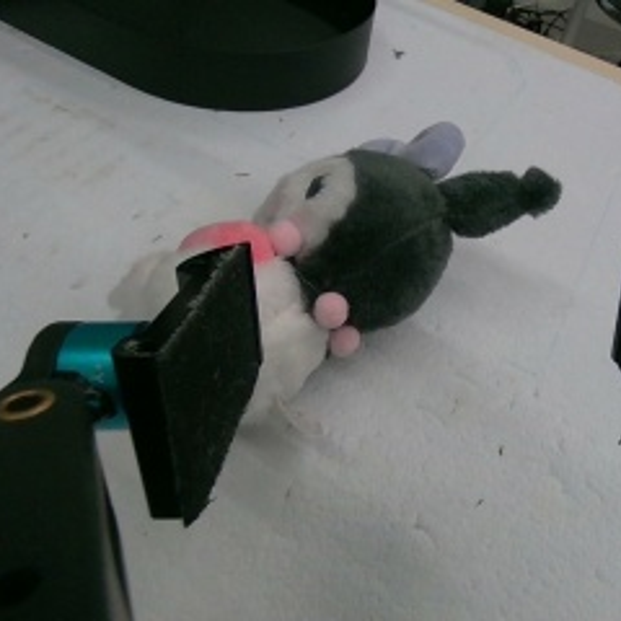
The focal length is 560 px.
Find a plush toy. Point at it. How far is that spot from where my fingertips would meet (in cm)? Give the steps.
Where the fingertips would meet: pixel (437, 342), depth ≈ 11.2 cm
Plush toy: pixel (360, 218), depth ≈ 15.5 cm
Forward = object depth - fingertip depth = 15.5 - 11.2 = 4.3 cm
Right of the fingertips ≈ -1.7 cm
Down from the fingertips ≈ -3.2 cm
Total distance = √(forward² + right² + down²) = √(4.3² + (-1.7)² + (-3.2)²) = 5.6 cm
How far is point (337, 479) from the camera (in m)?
0.164
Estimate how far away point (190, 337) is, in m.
0.079
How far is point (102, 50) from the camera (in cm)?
26.0
